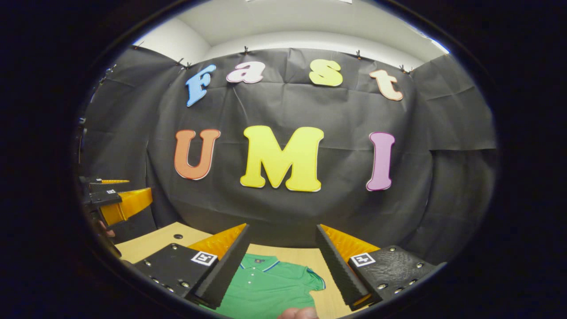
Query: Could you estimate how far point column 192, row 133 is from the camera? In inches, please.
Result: About 25.0 inches from the camera.
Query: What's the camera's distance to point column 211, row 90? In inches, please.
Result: Close to 25.7 inches.
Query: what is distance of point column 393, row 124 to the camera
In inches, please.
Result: Point column 393, row 124 sits about 21.9 inches away.
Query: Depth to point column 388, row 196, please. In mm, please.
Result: 532 millimeters or so.
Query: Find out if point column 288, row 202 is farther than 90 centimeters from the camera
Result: no
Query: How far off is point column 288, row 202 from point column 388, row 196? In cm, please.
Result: Around 49.1 centimeters.
